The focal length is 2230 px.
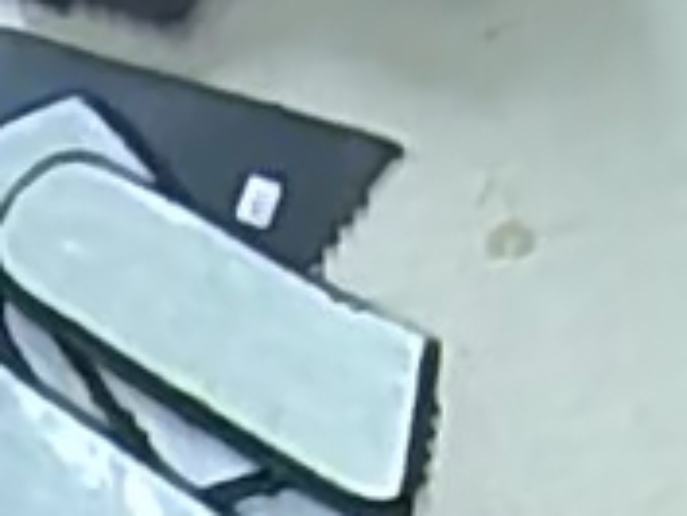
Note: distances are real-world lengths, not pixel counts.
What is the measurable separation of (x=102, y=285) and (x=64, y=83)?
3.7 cm

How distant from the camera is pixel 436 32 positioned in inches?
14.27

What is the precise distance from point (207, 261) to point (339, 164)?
0.029 metres

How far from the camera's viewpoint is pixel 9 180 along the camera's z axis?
1.098ft

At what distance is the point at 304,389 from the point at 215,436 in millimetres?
16

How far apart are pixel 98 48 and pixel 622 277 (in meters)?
0.090

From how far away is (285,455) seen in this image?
0.323m

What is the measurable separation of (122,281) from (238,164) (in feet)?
0.097

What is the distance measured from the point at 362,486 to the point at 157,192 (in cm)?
5.6

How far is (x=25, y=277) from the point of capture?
12.84 inches

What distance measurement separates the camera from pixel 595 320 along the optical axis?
13.50 inches

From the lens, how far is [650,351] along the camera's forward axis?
1.118 feet

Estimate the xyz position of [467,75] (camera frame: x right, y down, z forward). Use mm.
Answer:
(20, -29, 360)

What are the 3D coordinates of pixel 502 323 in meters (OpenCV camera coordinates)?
(0.024, 0.010, 0.342)

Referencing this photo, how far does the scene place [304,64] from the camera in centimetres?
35.9

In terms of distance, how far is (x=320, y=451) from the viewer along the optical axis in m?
0.324

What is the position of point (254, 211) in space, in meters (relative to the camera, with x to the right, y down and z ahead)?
(-0.014, -0.007, 0.344)

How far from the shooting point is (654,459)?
1.092 feet
